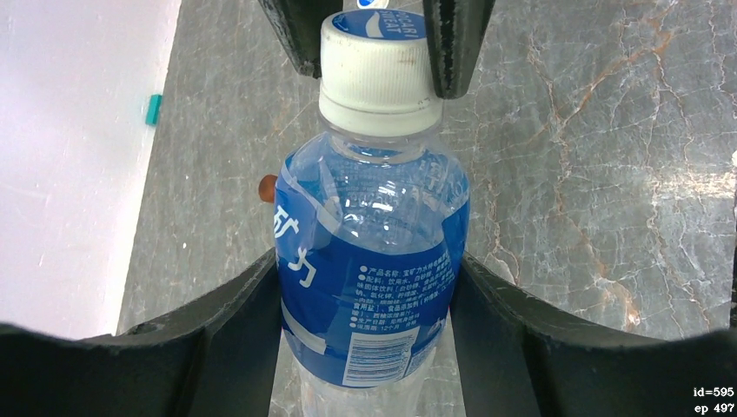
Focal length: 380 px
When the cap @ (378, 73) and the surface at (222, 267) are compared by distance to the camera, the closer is the cap @ (378, 73).
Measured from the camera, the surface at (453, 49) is 7.0 cm away.
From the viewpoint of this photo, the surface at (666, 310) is 22.0 cm away.
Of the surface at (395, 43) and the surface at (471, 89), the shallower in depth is the surface at (395, 43).
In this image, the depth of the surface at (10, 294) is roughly 50.3 cm.
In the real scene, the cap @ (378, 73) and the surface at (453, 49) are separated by 1.7 cm, point to point.
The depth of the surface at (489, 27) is 30.8 cm.
